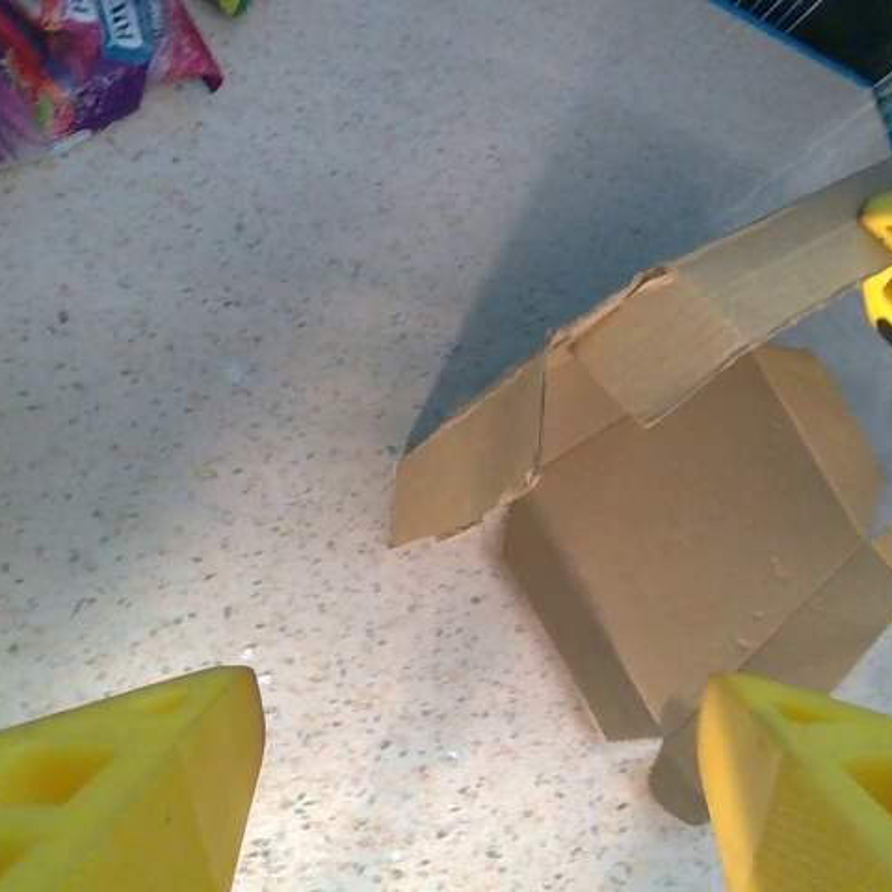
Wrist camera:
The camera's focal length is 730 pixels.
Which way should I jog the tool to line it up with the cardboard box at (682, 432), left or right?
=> right
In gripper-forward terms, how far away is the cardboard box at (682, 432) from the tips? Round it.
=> about 30 centimeters
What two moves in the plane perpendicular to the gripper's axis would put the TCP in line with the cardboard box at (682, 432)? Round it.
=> right by 11 centimeters, down by 11 centimeters
